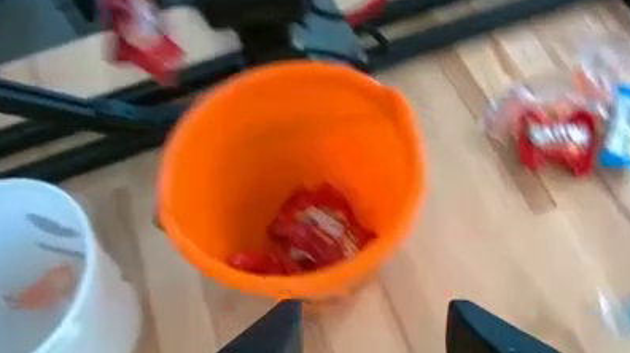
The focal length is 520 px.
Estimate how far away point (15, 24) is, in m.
1.776
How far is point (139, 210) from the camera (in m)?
0.475
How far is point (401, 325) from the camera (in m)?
0.404
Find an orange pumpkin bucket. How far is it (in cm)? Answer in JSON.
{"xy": [301, 124], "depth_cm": 39.0}
